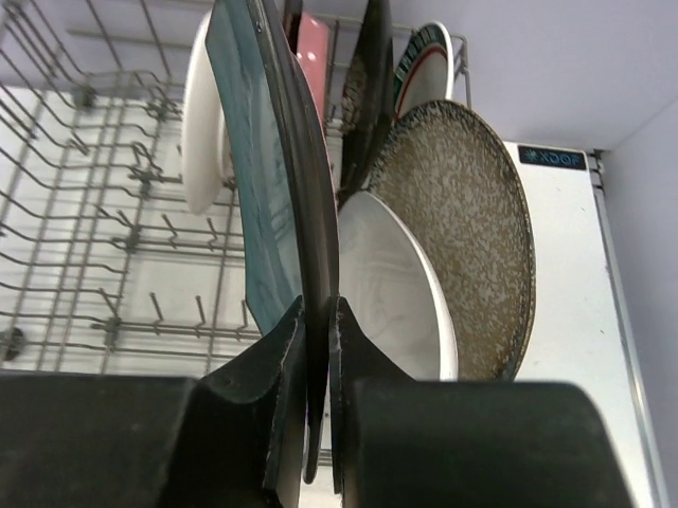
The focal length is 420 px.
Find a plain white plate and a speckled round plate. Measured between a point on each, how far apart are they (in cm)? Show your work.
Plain white plate: at (206, 147), depth ≈ 37.0 cm
Speckled round plate: at (443, 169), depth ≈ 35.1 cm
Offset across the image ≈ 20.9 cm
Depth offset = 37.0 - 35.1 = 1.9 cm
Distance = sqrt(offset across the image^2 + depth offset^2) = sqrt(20.9^2 + 1.9^2) = 21.0 cm
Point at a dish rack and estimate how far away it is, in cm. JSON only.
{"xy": [121, 283], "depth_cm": 48.3}
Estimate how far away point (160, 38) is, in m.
0.503
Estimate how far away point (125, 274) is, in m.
0.488
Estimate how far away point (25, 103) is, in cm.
57.0
